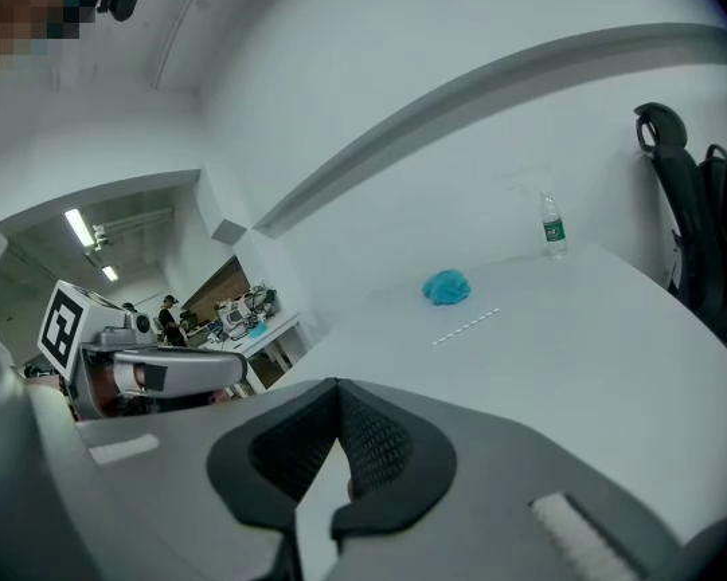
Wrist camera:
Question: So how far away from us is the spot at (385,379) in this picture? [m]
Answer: It's 0.437 meters away.

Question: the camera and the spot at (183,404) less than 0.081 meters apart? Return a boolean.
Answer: false

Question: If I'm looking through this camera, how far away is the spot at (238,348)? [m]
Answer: About 1.061 meters from the camera.

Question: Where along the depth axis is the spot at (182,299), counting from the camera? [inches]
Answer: It's 160.2 inches away.

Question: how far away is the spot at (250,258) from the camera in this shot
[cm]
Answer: Roughly 154.9 centimeters from the viewpoint.

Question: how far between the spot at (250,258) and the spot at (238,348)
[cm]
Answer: Around 82.2 centimeters, point to point.

